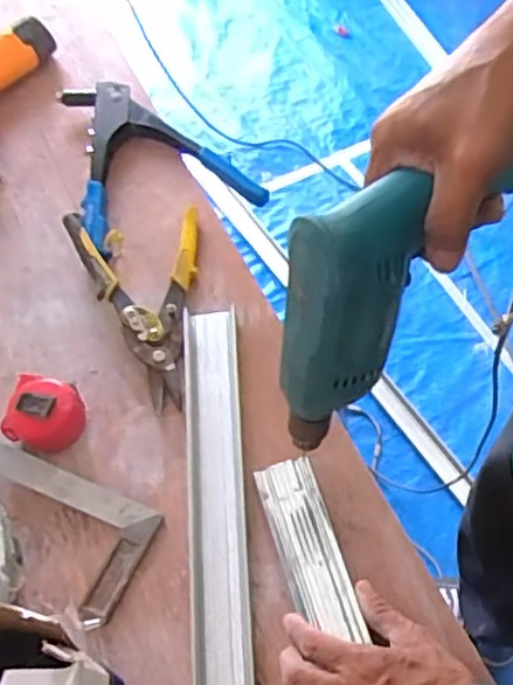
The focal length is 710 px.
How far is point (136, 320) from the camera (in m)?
0.687
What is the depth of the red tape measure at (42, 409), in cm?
65.5
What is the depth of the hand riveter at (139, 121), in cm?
81.2
